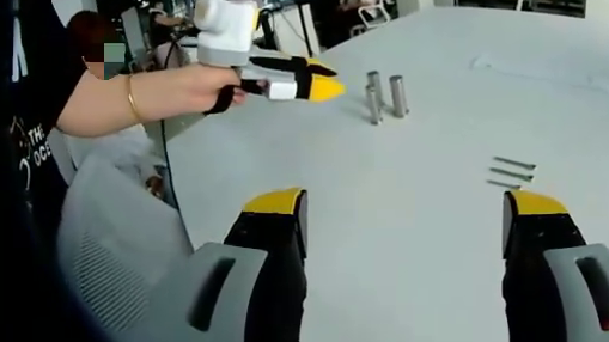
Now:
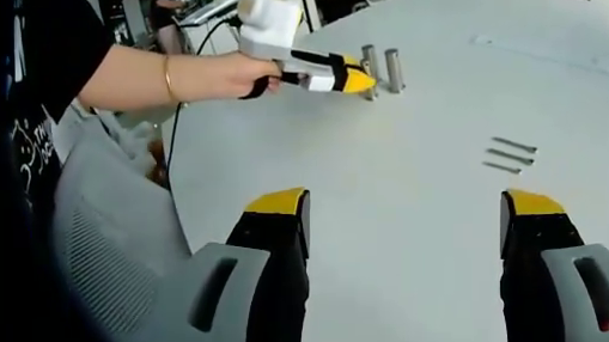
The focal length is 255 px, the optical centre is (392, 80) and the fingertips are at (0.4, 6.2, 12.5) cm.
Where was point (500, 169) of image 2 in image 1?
[500, 185]
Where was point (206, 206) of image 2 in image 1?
[212, 222]
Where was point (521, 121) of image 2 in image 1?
[519, 140]
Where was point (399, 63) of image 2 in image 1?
[403, 89]
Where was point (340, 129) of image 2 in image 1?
[345, 151]
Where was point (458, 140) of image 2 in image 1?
[460, 160]
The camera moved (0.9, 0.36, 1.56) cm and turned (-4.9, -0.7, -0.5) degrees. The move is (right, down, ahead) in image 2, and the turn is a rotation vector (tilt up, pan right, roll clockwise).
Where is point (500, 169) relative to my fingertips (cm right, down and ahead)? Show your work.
In image 1: (500, 185)
Lens distortion: too large to triangulate
Estimated depth ≈ 23.0 cm
Right of the camera ≈ 10.9 cm
Down from the camera ≈ 9.0 cm
From the fingertips = (right, down, depth) - fingertips = (10.9, 9.0, 23.0) - (0.4, 6.2, 12.5) = (10.5, 2.8, 10.5) cm
Between the fingers? no
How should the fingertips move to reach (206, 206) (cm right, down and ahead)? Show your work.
In image 1: (212, 222)
Lens distortion: too large to triangulate
Estimated depth ≈ 21.5 cm
Right of the camera ≈ -22.3 cm
Down from the camera ≈ 15.1 cm
From the fingertips = (right, down, depth) - fingertips = (-22.3, 15.1, 21.5) - (0.4, 6.2, 12.5) = (-22.7, 8.9, 9.0) cm
Between the fingers? no
